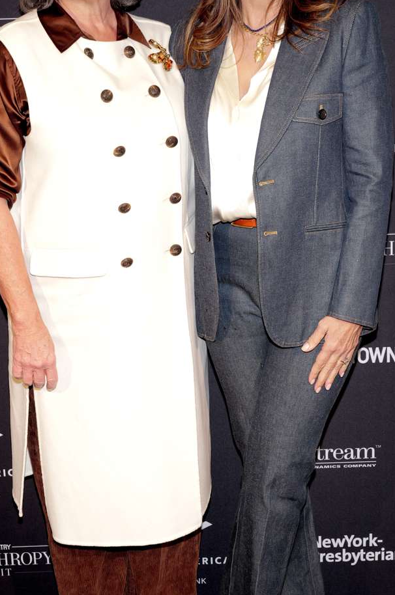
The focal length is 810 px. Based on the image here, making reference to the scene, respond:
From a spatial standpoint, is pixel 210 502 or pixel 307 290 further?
pixel 210 502

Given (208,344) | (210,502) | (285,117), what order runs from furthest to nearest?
(210,502), (208,344), (285,117)

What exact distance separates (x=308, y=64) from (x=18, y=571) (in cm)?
197

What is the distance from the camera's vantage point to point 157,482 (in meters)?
2.17

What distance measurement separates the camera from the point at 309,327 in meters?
1.99

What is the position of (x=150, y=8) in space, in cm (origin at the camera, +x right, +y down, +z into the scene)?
(-14, -87, 242)

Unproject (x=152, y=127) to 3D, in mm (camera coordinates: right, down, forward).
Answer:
(-110, -417, 1981)

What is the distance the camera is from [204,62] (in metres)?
2.04

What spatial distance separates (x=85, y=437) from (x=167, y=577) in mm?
528

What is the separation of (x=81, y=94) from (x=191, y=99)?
277mm

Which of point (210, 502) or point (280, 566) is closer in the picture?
point (280, 566)

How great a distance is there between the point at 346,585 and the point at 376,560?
136mm

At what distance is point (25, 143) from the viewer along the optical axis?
1977 millimetres

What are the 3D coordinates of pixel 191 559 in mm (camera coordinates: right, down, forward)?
(-16, 761, 2364)

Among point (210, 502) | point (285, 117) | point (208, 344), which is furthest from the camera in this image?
point (210, 502)

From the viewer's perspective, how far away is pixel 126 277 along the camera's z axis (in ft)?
6.60

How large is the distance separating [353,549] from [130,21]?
1.87 m

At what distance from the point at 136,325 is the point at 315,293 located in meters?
0.45

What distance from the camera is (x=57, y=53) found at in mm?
1954

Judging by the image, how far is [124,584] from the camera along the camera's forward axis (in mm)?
2372

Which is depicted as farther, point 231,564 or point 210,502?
point 210,502

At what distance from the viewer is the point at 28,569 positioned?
2.82 metres

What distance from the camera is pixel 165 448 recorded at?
7.08ft
